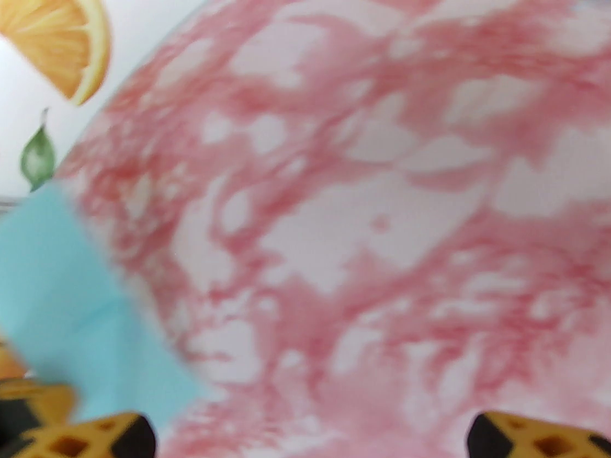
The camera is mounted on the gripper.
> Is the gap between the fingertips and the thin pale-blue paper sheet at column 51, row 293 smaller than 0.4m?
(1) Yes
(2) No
1
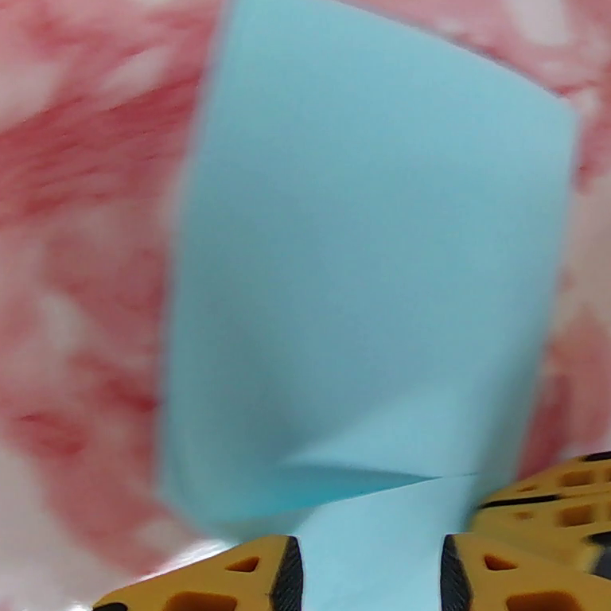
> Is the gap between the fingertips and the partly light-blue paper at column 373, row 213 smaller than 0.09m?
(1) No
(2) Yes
2
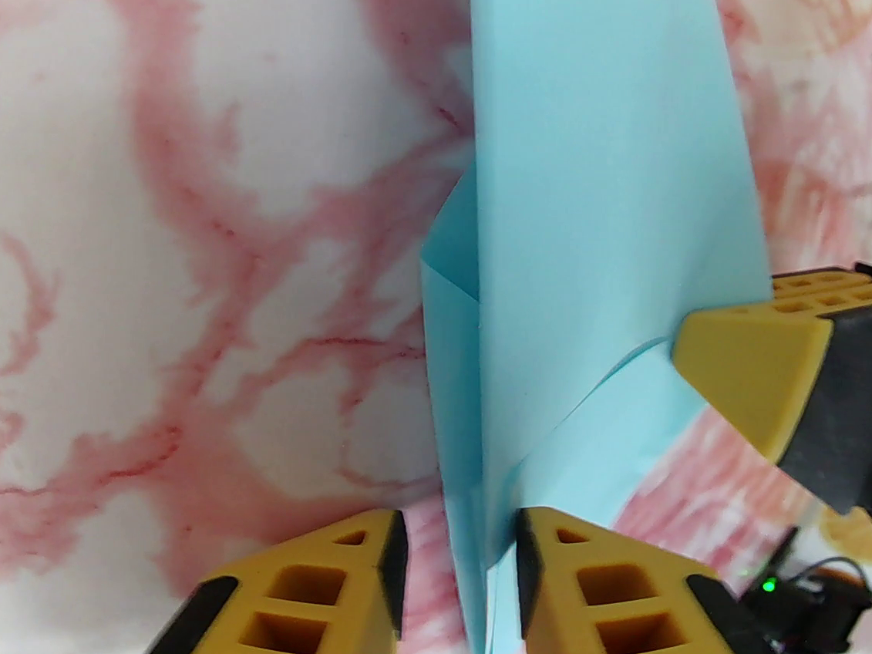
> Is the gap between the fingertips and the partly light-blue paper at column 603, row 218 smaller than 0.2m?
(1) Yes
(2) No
1
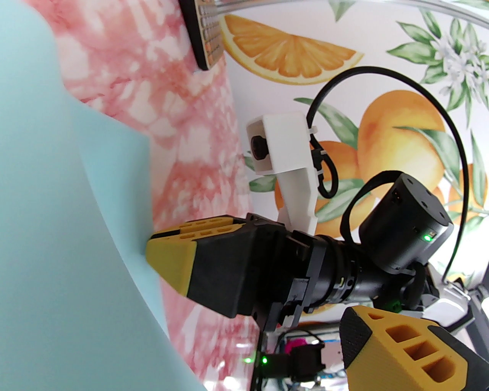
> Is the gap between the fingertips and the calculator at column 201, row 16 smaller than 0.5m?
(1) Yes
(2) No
1
